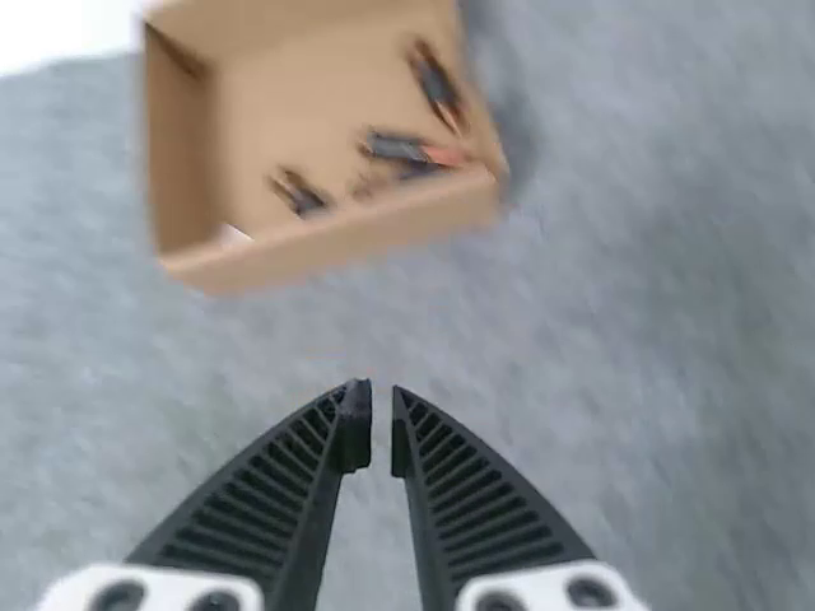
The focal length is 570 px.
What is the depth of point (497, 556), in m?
0.08
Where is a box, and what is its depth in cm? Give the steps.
Location: (333, 234)
Opposite edges: (147, 148), (497, 134)
Size in the image = sqrt((497 - 147)^2 + (148 - 134)^2) = 350 px
Physical size: about 20.8 cm
Distance from the camera = focal length * physical size / size in the image = 570 * 20.8 / 350 = 33.9 cm
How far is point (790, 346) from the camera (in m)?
0.31
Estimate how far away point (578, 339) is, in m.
0.33
